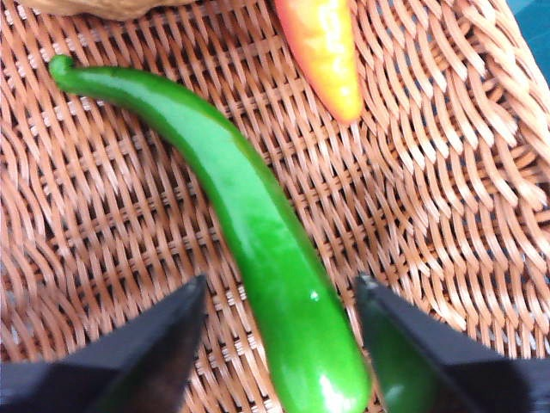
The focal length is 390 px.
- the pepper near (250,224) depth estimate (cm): 13
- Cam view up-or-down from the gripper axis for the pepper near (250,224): up
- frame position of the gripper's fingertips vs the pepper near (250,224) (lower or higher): lower
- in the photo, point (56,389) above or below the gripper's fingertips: below
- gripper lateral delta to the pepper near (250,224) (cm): 1 to the left
